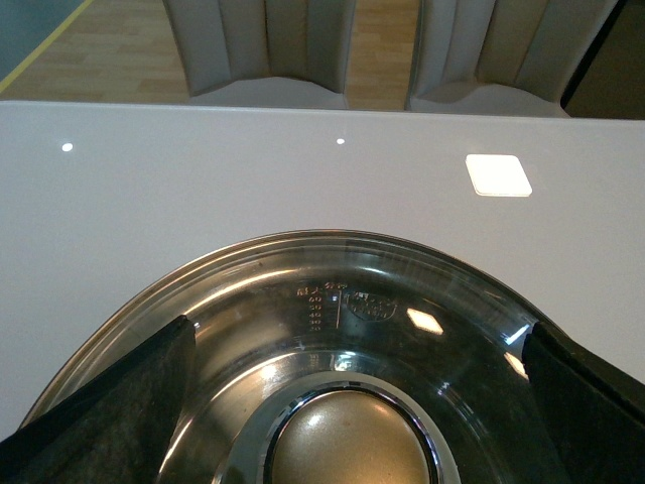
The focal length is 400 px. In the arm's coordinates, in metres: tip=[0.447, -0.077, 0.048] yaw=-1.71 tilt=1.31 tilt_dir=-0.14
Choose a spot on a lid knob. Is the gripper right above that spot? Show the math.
Lid knob: at (349, 444)
Spot straight below the gripper: below the picture
Error right in the picture ≈ -0.002 m
Error up in the picture ≈ -0.022 m (as if seen from straight overhead; perspective puts the point's pixel above the landing spot)
Picture right, in the arm's axes = (cos(yaw), sin(yaw)) = (cos(-1.71), sin(-1.71)) = (-0.139, -0.990)
Picture up, in the arm's axes = (-sin(yaw), cos(yaw)) = (0.990, -0.139)
Move = error right × picture right + error up × picture up = -0.002 × (-0.139, -0.990) + (-0.022) × (0.990, -0.139) = (-0.022, 0.005) m
Goal = tip + move = (0.447, -0.077) + (-0.022, 0.005) = (0.425, -0.072) m
Length of the move = √((-0.022)² + 0.005²) = 0.023 m
Lined up (within 0.02 m)? 0.023 ≥ 0.02, so no
